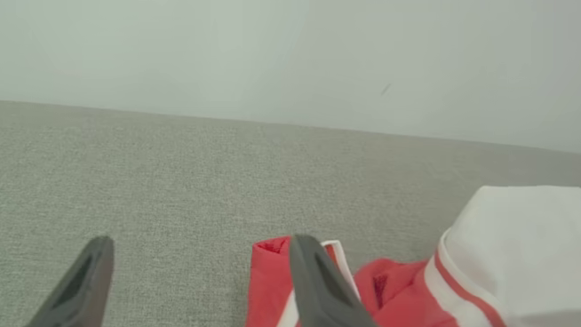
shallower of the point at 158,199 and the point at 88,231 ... the point at 88,231
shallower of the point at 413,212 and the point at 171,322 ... the point at 171,322
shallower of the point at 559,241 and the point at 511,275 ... the point at 511,275
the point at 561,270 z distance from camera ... 20.6 centimeters
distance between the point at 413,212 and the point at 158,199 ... 18.6 centimeters
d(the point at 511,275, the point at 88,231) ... 22.1 centimeters
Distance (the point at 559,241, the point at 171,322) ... 19.1 centimeters
